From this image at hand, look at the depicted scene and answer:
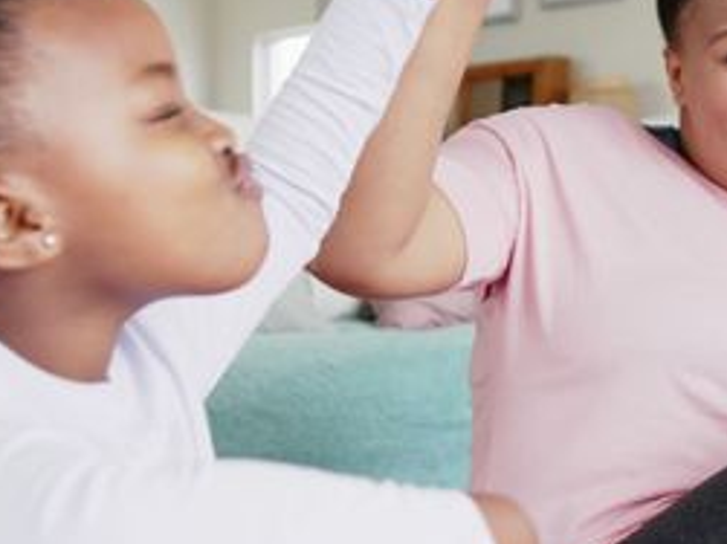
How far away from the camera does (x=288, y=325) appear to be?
2.76 m

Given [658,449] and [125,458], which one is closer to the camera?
[125,458]

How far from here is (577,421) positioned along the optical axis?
1.12 meters

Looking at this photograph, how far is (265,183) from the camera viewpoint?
3.09ft

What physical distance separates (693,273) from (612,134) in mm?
136

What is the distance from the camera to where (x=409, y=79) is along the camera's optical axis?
1037 millimetres

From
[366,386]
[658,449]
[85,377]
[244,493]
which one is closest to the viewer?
[244,493]

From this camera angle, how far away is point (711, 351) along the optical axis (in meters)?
1.12

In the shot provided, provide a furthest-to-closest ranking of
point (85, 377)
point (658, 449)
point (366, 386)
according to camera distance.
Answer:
1. point (366, 386)
2. point (658, 449)
3. point (85, 377)

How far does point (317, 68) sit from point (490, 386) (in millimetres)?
324

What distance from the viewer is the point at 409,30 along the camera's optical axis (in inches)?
37.1

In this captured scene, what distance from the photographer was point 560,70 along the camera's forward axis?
235 inches

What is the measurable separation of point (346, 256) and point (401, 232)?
0.04 m

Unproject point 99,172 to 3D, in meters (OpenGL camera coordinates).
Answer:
(-0.11, 0.04, -0.73)

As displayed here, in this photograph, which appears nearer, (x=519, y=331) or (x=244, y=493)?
(x=244, y=493)

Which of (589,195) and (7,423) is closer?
(7,423)

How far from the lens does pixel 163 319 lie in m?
0.89

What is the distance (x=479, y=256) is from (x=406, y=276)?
76mm

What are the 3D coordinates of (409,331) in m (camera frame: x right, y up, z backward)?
(0.07, -0.09, -2.46)

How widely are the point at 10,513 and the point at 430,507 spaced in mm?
149

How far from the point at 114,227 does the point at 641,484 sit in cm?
49

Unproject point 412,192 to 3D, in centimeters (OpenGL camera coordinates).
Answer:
(3, 5, -104)

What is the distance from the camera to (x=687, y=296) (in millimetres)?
1137
